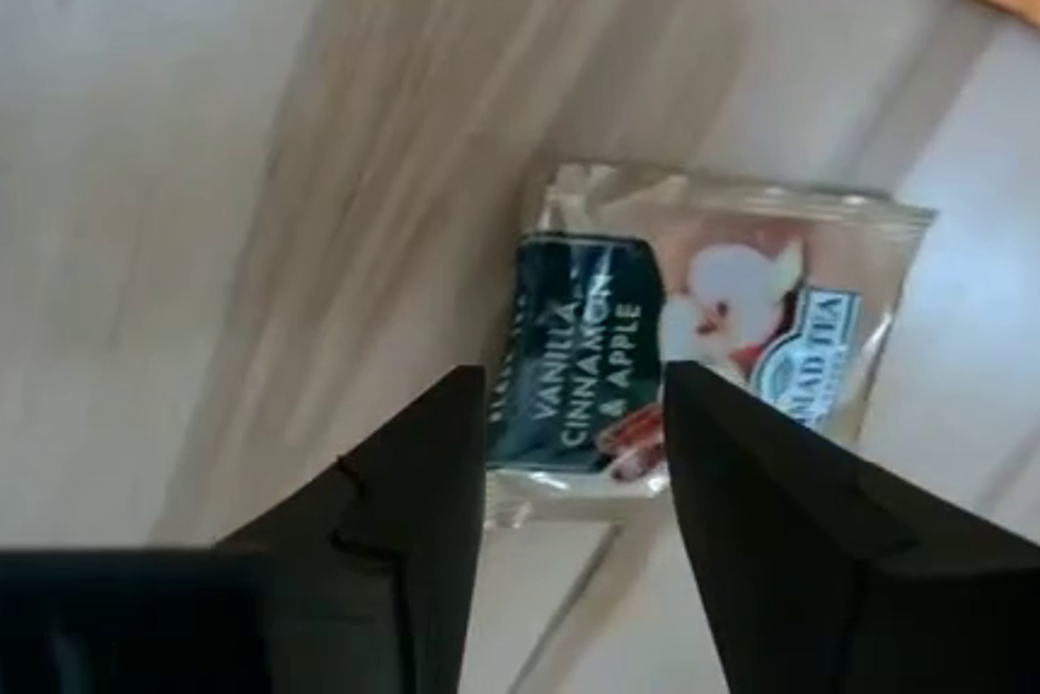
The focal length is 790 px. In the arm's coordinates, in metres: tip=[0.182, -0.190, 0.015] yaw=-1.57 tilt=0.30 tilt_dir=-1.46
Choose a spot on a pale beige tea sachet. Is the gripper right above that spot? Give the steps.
Pale beige tea sachet: pixel (700, 337)
Going straight down, the gripper lands at: (526, 335)
Offset right in the picture ≈ 0.033 m
Offset up in the picture ≈ -0.004 m
Picture right, in the arm's axes = (cos(yaw), sin(yaw)) = (cos(-1.57), sin(-1.57)) = (0.001, -1.000)
Picture up, in the arm's axes = (-sin(yaw), cos(yaw)) = (1.000, 0.001)
Move = offset right · picture right + offset up · picture up = 0.033 · (0.001, -1.000) + (-0.004) · (1.000, 0.001) = (-0.004, -0.033) m
New position = tip + move = (0.182, -0.190) + (-0.004, -0.033) = (0.178, -0.223) m
Length of the move = √((-0.004)² + (-0.033)²) = 0.033 m
Lined up (within 0.02 m)? 0.033 ≥ 0.02, so no
